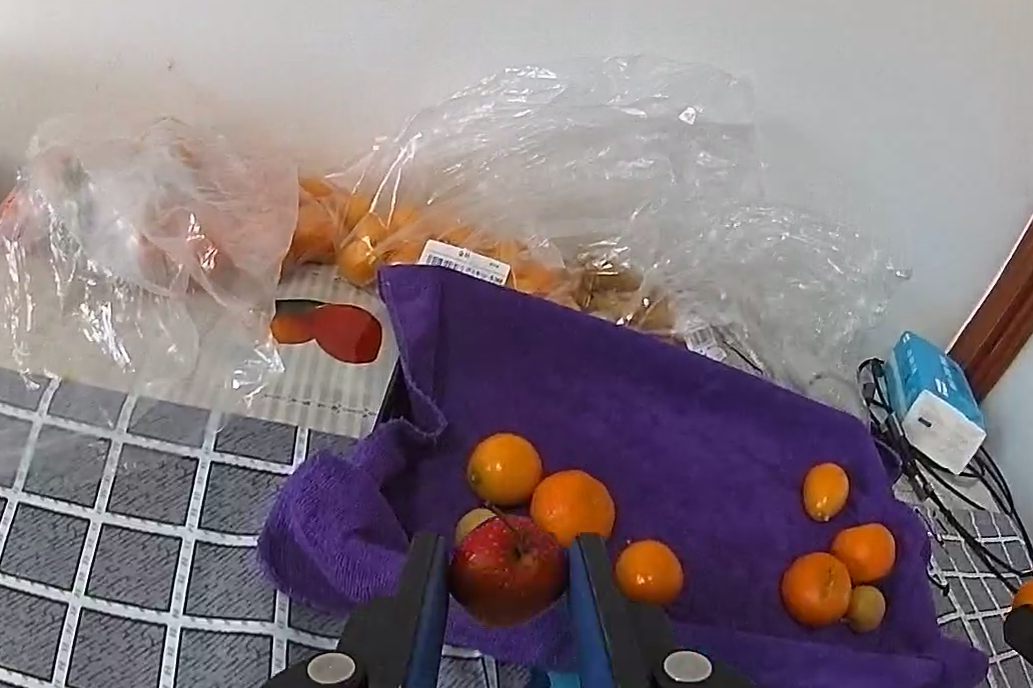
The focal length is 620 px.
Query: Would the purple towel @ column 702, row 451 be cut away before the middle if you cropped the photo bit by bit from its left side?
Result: no
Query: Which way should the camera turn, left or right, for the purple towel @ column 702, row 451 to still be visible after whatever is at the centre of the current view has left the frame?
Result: right
